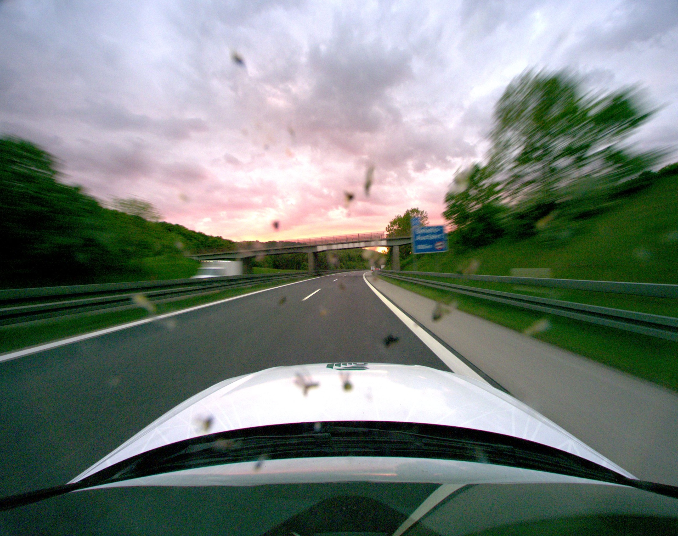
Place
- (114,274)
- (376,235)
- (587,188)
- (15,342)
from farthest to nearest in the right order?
(376,235) → (114,274) → (587,188) → (15,342)

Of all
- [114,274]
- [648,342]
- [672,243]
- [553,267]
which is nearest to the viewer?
[648,342]

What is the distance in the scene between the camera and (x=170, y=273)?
3609 cm

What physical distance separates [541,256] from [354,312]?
10888 millimetres

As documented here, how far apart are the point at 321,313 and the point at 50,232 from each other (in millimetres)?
29181

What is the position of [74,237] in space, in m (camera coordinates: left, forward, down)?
(23.97, 22.59, -2.54)

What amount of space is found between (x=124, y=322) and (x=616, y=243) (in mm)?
17123

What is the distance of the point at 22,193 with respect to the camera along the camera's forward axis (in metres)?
19.2

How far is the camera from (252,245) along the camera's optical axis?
4848 cm

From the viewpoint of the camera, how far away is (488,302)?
866 centimetres

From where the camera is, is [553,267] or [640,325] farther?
[553,267]

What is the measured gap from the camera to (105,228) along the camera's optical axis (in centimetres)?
2435

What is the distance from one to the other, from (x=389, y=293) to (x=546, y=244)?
27.3 ft

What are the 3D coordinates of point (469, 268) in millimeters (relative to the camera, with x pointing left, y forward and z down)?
(-9085, 18269, 157)

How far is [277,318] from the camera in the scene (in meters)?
7.81

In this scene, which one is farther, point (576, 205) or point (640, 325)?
point (576, 205)

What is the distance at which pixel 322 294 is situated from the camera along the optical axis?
14821mm

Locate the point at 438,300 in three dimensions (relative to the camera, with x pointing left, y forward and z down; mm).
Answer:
(-4148, 11060, 1481)

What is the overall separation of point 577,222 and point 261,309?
1748 centimetres

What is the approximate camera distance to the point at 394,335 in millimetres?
5725

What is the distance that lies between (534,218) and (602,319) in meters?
16.2

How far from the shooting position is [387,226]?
78.3 m

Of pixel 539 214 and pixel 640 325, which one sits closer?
pixel 640 325
